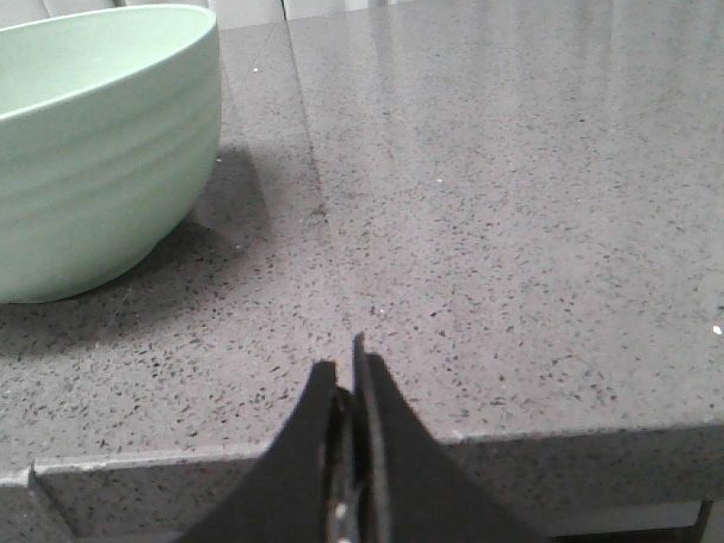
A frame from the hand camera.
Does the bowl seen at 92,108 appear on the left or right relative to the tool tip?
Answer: left
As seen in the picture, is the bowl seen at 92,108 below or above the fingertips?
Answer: above
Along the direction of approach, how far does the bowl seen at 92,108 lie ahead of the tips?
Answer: ~101 mm
